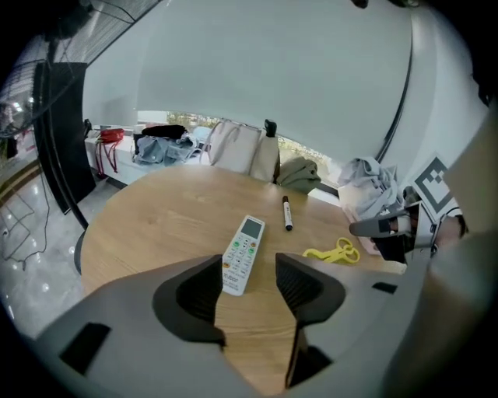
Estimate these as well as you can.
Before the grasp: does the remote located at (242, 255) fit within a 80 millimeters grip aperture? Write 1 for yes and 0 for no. 1
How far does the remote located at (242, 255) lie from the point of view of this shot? 0.164 meters
